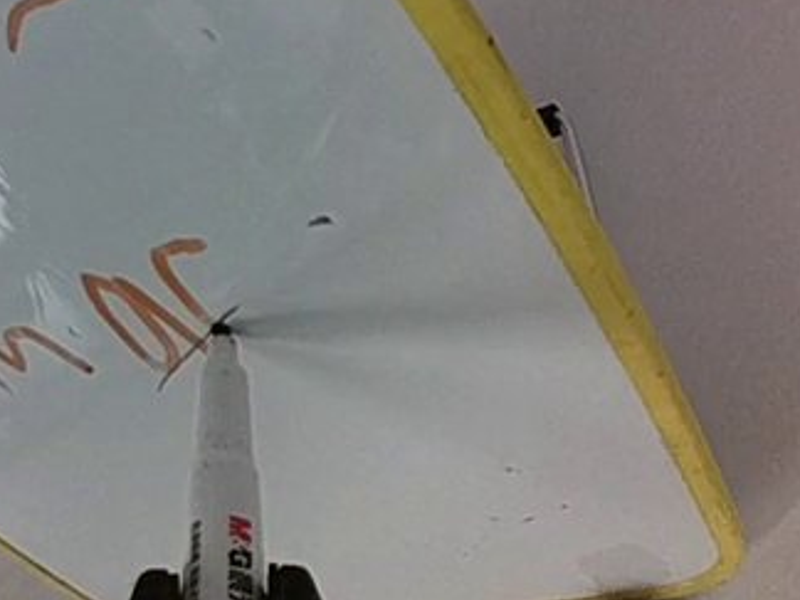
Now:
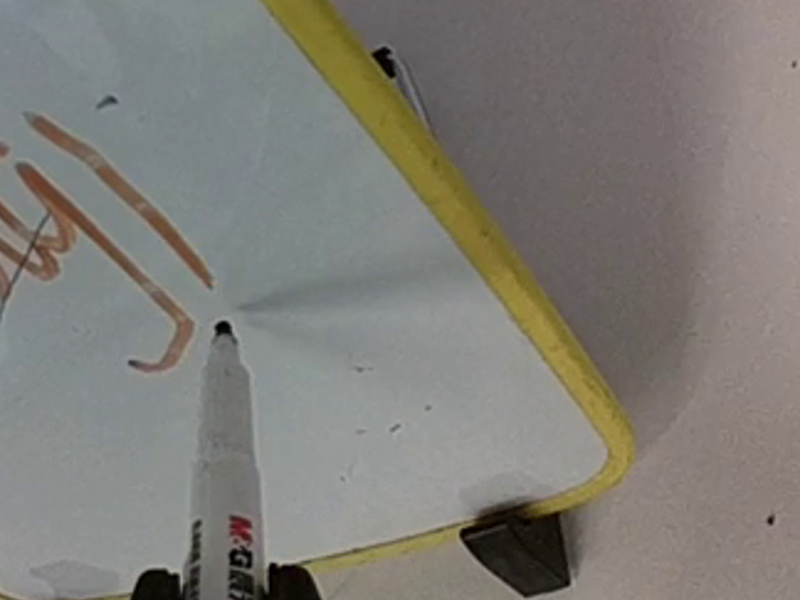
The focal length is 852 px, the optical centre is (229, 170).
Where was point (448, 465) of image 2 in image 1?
[576, 556]
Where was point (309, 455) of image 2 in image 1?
[448, 534]
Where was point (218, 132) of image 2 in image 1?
[433, 265]
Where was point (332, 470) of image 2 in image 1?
[465, 547]
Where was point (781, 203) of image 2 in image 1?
out of view
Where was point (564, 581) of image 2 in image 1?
out of view
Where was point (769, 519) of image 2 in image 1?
out of view
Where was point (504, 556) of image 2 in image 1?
out of view
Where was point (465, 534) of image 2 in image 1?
out of view
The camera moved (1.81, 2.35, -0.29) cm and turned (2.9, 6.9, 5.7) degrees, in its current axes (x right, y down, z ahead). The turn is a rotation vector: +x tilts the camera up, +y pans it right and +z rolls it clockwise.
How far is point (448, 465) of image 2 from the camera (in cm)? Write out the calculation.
Match in image 1: (576, 556)
Lens distortion: too large to triangulate
Estimated depth: about 17.2 cm
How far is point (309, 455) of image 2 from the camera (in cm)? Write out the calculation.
Match in image 1: (448, 534)
Lens distortion: too large to triangulate
Estimated depth: about 17.6 cm
